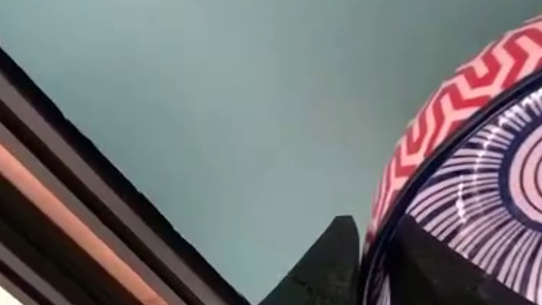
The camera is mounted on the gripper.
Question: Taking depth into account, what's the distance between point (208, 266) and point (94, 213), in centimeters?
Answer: approx. 4.8 cm

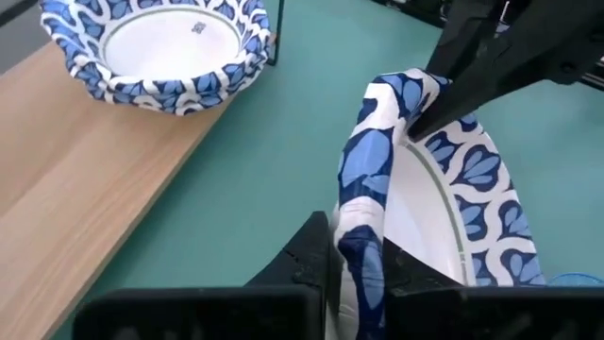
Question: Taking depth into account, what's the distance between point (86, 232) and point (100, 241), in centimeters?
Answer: approx. 1.4 cm

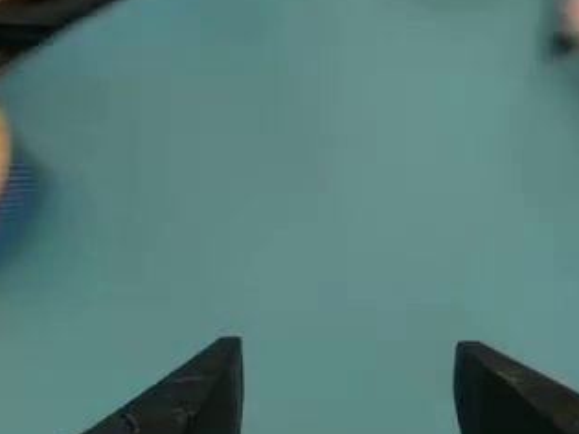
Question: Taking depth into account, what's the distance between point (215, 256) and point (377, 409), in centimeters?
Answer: approx. 13.4 cm

